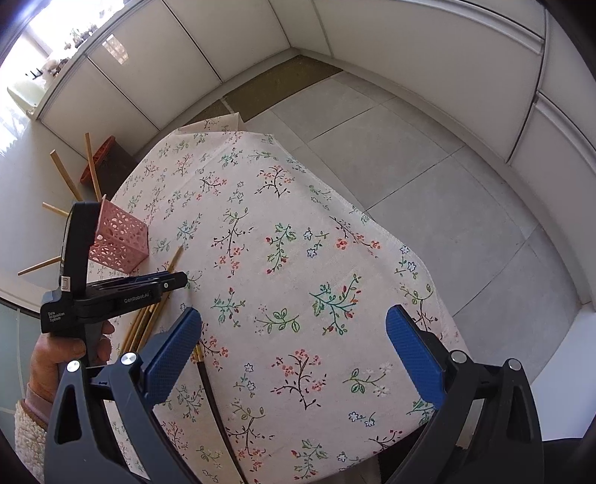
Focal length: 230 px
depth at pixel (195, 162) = 356 millimeters
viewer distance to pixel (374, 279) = 188 millimeters
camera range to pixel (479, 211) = 406 millimeters
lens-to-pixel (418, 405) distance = 133 millimeters
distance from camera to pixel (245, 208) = 268 millimeters
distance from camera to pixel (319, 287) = 202 millimeters
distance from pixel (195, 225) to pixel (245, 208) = 80 millimeters
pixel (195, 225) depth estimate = 288 millimeters
